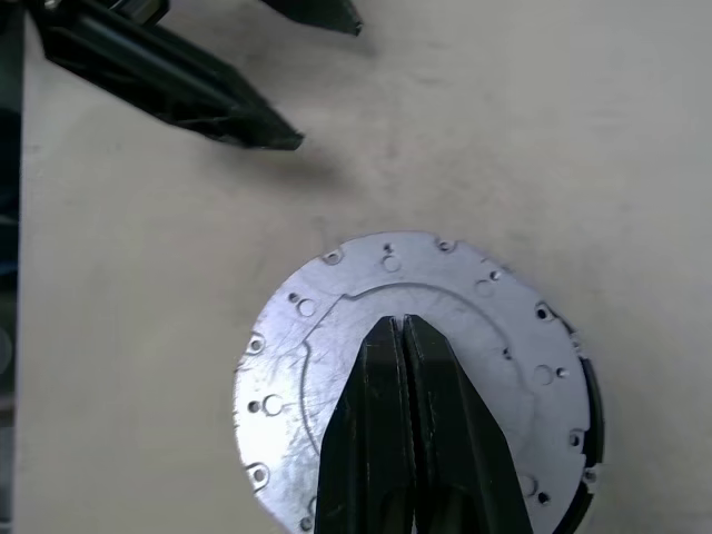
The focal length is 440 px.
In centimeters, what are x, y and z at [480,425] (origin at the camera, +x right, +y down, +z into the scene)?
(1.9, 2.4, 6.6)

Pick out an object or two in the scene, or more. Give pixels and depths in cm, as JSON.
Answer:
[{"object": "lid", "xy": [335, 335], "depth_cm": 10.6}]

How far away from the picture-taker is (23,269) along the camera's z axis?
0.17 metres

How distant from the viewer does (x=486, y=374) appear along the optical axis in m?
0.10

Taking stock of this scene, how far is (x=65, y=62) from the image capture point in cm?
12.6

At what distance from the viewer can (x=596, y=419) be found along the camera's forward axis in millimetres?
100

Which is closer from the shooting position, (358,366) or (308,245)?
(358,366)

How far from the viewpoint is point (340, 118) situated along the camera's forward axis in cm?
18.9

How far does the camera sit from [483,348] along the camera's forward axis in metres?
0.10

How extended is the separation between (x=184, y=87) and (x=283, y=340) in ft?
0.26

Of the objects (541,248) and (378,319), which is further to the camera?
(541,248)

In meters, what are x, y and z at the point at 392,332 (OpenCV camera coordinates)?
(0.008, 0.015, 0.097)

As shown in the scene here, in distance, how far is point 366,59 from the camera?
0.20 meters

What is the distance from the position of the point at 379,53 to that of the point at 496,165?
0.08 m

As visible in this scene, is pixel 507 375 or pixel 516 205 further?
pixel 516 205

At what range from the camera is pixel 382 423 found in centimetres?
6.6

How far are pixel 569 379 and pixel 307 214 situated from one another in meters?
0.11

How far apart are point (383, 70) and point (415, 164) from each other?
0.166 ft
